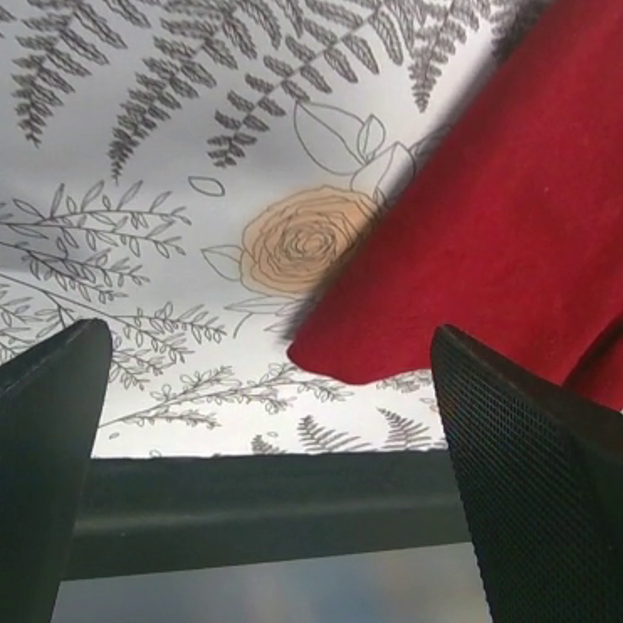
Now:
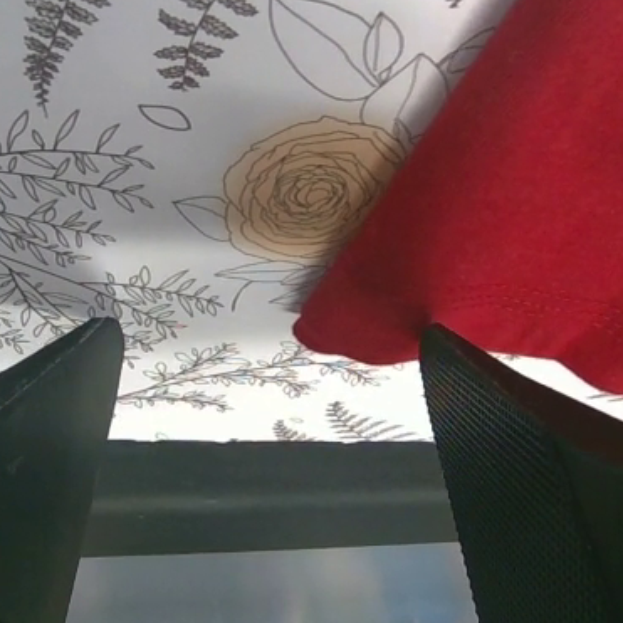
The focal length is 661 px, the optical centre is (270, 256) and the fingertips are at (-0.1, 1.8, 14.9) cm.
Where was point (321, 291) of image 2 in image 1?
[312, 319]
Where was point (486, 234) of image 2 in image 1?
[443, 273]
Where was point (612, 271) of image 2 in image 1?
[532, 300]
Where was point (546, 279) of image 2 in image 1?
[484, 307]
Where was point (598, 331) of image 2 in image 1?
[523, 347]
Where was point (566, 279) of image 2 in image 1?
[499, 307]
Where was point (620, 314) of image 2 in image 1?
[538, 333]
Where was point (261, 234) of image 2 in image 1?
[265, 274]
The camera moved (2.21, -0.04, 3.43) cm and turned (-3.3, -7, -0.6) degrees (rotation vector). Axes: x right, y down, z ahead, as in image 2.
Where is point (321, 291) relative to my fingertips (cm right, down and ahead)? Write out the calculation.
Match in image 1: (312, 319)
Lens distortion: small
Without the rotation = (312, 319) rotated by (3.3, 7, 0.6) degrees = (393, 282)
Parallax in x = 393 − 321 = 72 px
Pixels from centre = 393 − 270 = 123 px
Depth = (focal length × move right − pixels from centre × move ahead) / parallax = (661 × 2.21 − 123 × 3.43) / 72 = (1460.81 − 421.89) / 72 = 1038.92 / 72 = 14.4 cm
Right of the camera = (x − centre x) × depth / focal length = (321 − 270) × 14.4 / 661 = 1.1 cm
Down from the camera = (y − centre y) × depth / focal length = (291 − 256) × 14.4 / 661 = 0.8 cm
Offset = (right, down, depth) − fingertips = (1.1, 0.8, 14.4) − (-0.1, 1.8, 14.9) = (1.2, -1.0, -0.5) cm
Between the fingers? maybe
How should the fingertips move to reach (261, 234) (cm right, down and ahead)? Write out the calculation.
Match in image 1: (265, 274)
Lens distortion: small
Without the rotation = (265, 274) rotated by (3.3, 7, 0.6) degrees = (346, 236)
Parallax in x = 346 − 261 = 85 px
Pixels from centre = 346 − 270 = 76 px
Depth = (focal length × move right − pixels from centre × move ahead) / parallax = (661 × 2.21 − 76 × 3.43) / 85 = (1460.81 − 260.68) / 85 = 1200.13 / 85 = 14.1 cm
Right of the camera = (x − centre x) × depth / focal length = (261 − 270) × 14.1 / 661 = -0.2 cm
Down from the camera = (y − centre y) × depth / focal length = (234 − 256) × 14.1 / 661 = -0.5 cm
Offset = (right, down, depth) − fingertips = (-0.2, -0.5, 14.1) − (-0.1, 1.8, 14.9) = (-0.1, -2.3, -0.8) cm
Between the fingers? no
